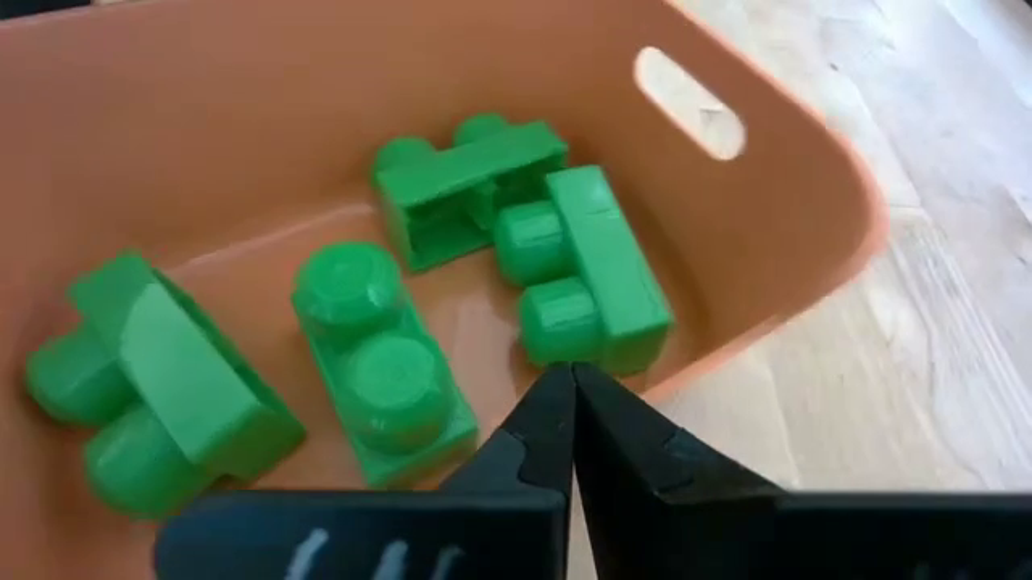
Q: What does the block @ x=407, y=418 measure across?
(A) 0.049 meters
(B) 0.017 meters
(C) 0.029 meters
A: C
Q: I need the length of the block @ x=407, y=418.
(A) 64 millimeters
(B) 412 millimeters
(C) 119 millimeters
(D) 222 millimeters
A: A
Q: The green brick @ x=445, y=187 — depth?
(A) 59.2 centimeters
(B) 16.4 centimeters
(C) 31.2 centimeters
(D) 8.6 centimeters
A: B
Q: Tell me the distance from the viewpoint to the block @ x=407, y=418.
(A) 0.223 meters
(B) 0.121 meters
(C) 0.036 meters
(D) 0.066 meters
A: B
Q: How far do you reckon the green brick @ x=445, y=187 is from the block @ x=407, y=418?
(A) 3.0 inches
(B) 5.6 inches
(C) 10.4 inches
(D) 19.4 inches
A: A
